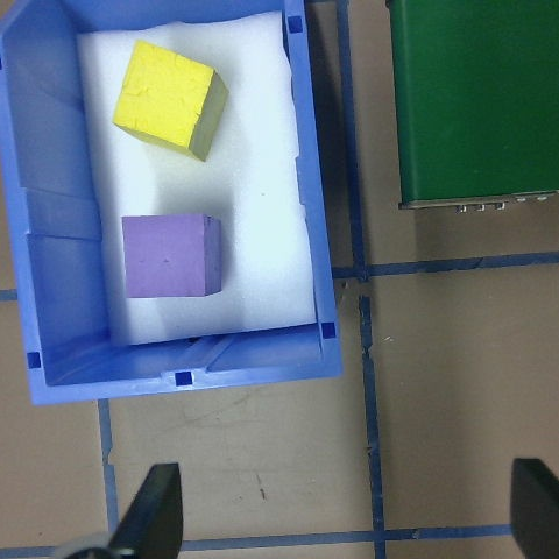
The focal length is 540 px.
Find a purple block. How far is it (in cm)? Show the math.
Location: (171, 250)
Endpoints: (171, 216), (173, 296)
Size in pixels = √((173 - 171)² + (296 - 216)²) = 80 px
True size ≈ 5.7 cm
Depth = focal length · true size / size in pixels = 540 · 5.7 / 80 = 38.5 cm
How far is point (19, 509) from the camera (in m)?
0.492
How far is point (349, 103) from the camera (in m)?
0.461
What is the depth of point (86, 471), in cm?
48.7
